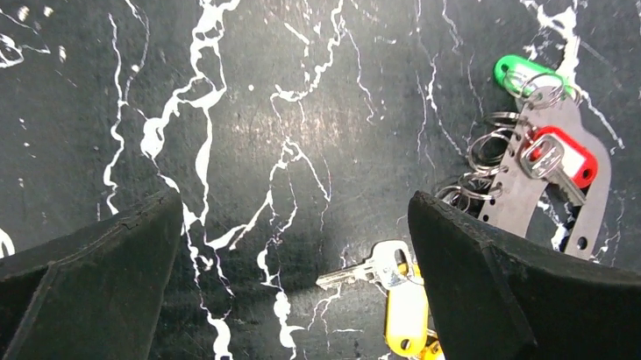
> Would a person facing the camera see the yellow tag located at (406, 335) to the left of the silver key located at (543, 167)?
no
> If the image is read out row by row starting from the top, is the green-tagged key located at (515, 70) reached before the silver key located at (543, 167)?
yes
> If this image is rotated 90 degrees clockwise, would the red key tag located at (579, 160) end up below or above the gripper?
below
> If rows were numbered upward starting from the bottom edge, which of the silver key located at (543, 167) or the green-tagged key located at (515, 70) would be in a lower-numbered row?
the silver key
